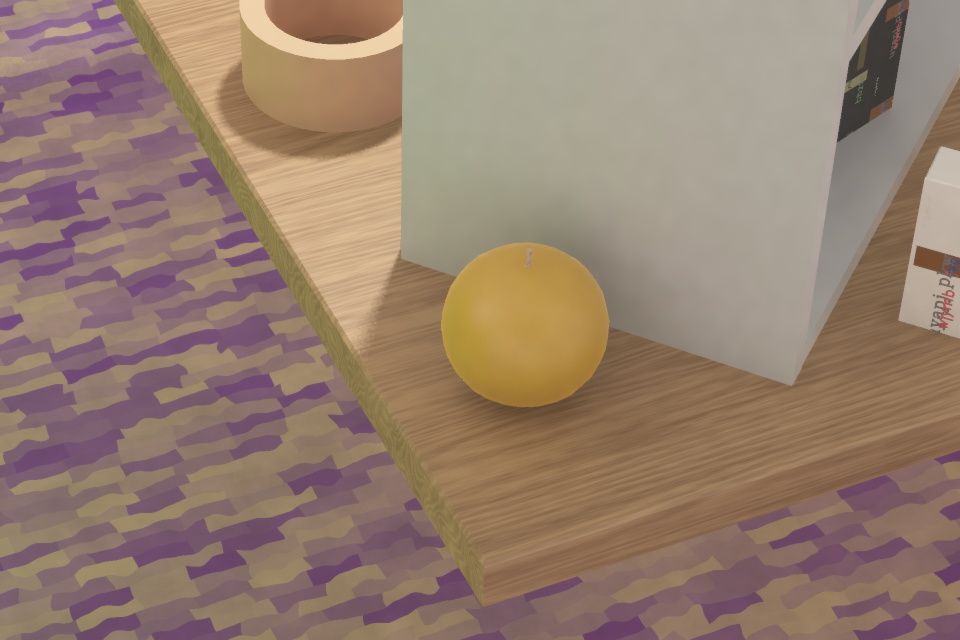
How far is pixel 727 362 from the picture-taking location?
1.229 metres

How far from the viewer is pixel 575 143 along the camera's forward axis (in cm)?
118.5

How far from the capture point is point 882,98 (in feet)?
4.431

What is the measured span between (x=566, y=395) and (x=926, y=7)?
390mm

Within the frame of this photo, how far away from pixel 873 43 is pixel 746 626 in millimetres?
841

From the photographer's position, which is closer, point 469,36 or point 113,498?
point 469,36

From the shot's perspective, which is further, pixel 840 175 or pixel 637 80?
pixel 840 175

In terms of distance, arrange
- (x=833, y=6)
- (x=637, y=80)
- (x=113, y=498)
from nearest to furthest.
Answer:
(x=833, y=6) → (x=637, y=80) → (x=113, y=498)

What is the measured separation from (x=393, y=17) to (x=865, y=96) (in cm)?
26.2

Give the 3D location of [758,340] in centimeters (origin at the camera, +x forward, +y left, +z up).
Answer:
(121.2, -13.3, -1.0)

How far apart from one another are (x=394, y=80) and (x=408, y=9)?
0.564 ft

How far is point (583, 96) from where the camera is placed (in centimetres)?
116.6

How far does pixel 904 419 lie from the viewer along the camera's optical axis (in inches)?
47.46

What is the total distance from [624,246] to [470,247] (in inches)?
3.39

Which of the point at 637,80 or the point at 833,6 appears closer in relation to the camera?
the point at 833,6

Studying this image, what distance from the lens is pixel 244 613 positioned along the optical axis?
6.733 ft

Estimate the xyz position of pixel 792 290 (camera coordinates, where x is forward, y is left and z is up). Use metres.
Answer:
(1.183, -0.146, 0.014)

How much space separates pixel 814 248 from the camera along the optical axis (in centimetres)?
116.6

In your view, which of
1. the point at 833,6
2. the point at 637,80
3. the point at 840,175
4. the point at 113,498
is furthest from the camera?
the point at 113,498

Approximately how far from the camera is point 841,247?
1.277 meters

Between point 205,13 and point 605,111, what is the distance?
1.157ft

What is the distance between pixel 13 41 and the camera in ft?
8.610

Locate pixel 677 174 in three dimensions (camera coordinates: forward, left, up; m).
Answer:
(1.170, -0.091, 0.067)
